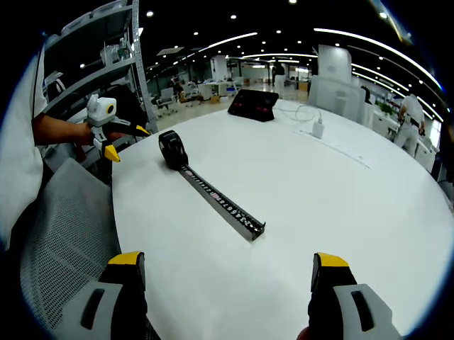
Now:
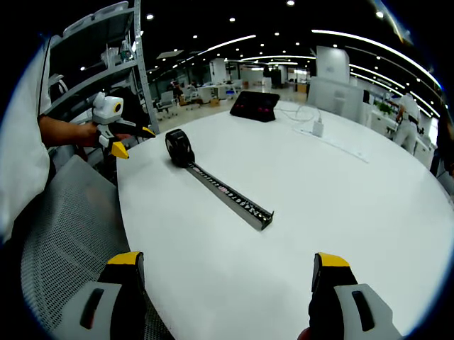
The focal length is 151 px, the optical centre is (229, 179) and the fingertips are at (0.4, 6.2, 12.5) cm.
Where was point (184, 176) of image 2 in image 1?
[177, 179]
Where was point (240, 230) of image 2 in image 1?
[232, 239]
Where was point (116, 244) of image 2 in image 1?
[110, 248]
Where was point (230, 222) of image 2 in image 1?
[220, 231]
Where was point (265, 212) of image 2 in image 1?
[256, 222]
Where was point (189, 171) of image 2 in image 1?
[181, 175]
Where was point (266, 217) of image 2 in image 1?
[257, 227]
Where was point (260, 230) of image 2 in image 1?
[251, 241]
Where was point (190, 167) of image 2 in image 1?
[183, 170]
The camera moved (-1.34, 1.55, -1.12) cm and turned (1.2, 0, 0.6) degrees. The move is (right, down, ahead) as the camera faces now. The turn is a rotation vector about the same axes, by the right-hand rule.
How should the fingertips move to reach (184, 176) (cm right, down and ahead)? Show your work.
In image 1: (177, 179)
Lens distortion: small
Corrected for the turn = (177, 179) rotated by (-1.2, 0, -0.6) degrees = (177, 183)
Shift in x = 177 - 184 = -7 px, too small to triangulate
Depth ≈ 33.3 cm
Right of the camera ≈ -10.2 cm
Down from the camera ≈ -0.8 cm
Offset = (right, down, depth) - fingertips = (-10.2, -0.8, 33.3) - (0.4, 6.2, 12.5) = (-10.6, -7.0, 20.8) cm
Would the fingertips close on that exact spot? no
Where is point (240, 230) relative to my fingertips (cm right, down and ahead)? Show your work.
In image 1: (232, 239)
Lens distortion: too large to triangulate
Depth ≈ 20.2 cm
Right of the camera ≈ 1.6 cm
Down from the camera ≈ 7.2 cm
Offset = (right, down, depth) - fingertips = (1.6, 7.2, 20.2) - (0.4, 6.2, 12.5) = (1.2, 1.0, 7.7) cm
Would the fingertips close on that exact spot? no
